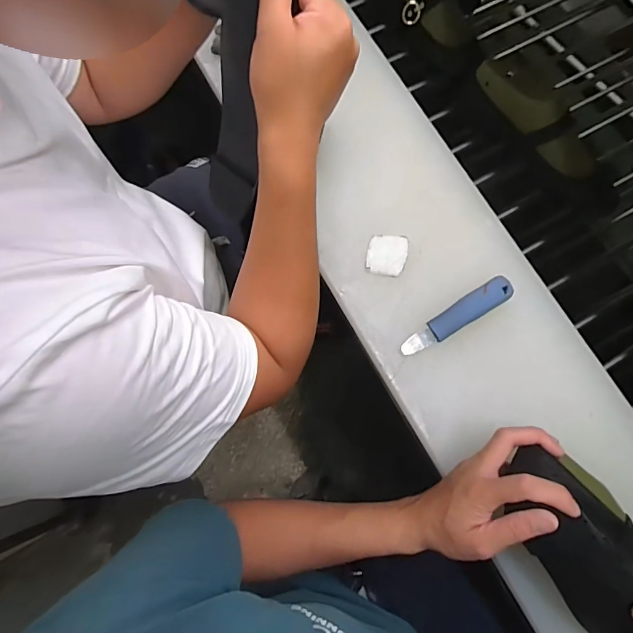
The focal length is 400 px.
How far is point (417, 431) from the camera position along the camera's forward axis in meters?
0.475

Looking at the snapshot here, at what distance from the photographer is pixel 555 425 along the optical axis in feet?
1.580

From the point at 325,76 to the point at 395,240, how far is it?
254 millimetres

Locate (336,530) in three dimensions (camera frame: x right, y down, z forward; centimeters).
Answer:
(2.2, 23.5, 43.9)

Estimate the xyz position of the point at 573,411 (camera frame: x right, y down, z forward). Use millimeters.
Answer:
(312, 115, 485)

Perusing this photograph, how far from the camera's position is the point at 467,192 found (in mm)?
538

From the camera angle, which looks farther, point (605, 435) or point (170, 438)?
point (605, 435)

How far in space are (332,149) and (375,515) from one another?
1.521 feet

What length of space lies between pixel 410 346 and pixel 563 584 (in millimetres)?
275

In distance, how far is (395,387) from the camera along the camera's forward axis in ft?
1.584

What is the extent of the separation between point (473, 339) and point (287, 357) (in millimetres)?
242

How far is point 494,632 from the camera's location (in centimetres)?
53.5

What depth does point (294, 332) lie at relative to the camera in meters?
0.379

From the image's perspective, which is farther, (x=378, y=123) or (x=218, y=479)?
(x=218, y=479)

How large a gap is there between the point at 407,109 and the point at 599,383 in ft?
1.452

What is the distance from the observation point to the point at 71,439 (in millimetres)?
205

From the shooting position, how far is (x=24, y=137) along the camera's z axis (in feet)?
0.836

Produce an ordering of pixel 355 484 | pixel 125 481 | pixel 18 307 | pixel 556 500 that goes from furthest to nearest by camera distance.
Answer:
pixel 355 484 → pixel 556 500 → pixel 125 481 → pixel 18 307

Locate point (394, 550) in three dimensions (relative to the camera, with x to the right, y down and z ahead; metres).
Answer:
(0.081, 0.244, 0.417)

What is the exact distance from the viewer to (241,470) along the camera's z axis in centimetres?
116.8

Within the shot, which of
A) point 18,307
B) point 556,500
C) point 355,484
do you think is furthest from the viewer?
point 355,484

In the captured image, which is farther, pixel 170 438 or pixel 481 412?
pixel 481 412

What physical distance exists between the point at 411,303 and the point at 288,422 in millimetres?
782
